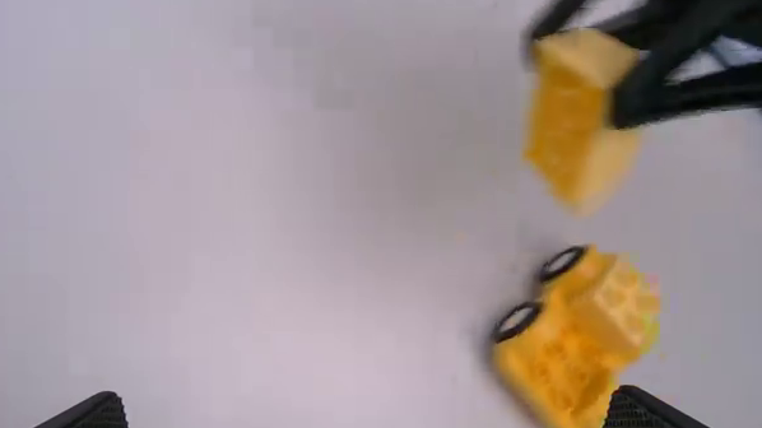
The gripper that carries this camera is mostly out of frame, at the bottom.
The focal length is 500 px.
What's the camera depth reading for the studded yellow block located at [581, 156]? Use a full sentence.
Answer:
The estimated depth of the studded yellow block located at [581, 156] from the camera is 14.6cm.
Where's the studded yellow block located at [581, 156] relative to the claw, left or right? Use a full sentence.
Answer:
In the photo, the studded yellow block located at [581, 156] is found to the right of the gripper.
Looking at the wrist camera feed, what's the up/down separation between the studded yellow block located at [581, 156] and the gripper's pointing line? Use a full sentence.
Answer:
To bring the jaws onto the studded yellow block located at [581, 156] vertically in the wrist view, the gripper should travel 3.0cm up.
